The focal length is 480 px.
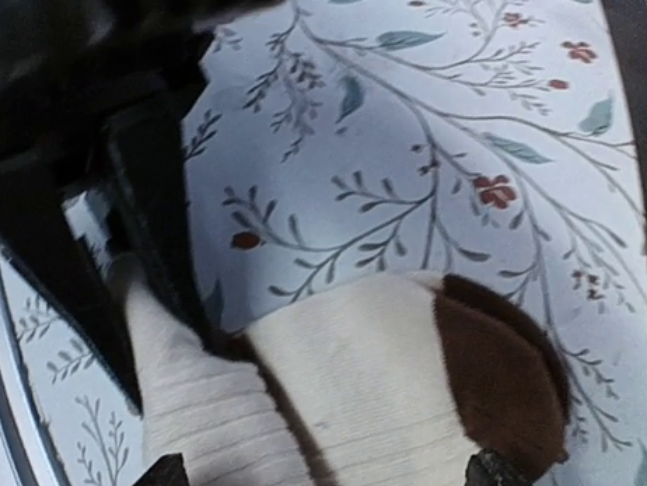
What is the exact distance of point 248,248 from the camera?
0.547ft

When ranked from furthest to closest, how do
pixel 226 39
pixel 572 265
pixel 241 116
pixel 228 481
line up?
pixel 226 39 > pixel 241 116 > pixel 572 265 > pixel 228 481

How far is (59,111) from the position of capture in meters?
0.096

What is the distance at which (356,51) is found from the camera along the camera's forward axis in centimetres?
20.5

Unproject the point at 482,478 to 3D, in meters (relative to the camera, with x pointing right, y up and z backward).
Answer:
(0.033, -0.048, -0.087)

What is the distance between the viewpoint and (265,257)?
16.5cm

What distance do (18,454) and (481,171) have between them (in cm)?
20.3

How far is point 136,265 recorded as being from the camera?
12.1 centimetres

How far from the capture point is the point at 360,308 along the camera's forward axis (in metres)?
0.135

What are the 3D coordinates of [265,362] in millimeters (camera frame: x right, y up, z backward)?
(-16, -33, -130)

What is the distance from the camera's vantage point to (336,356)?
131 mm

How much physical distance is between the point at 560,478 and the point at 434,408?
4.8 cm

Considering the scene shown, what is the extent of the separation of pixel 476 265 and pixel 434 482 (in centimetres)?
7.1

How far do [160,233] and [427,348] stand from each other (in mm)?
76

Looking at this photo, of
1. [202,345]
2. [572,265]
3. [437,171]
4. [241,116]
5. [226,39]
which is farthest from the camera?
[226,39]

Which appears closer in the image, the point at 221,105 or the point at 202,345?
the point at 202,345

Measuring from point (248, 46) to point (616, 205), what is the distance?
17.7cm

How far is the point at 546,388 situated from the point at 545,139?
10.4cm

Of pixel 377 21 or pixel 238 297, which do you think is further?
pixel 377 21

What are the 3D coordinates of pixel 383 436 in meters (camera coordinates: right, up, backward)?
(0.016, -0.052, -0.120)

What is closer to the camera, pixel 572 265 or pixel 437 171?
pixel 572 265

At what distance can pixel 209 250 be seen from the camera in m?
0.169

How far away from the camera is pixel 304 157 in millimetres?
181
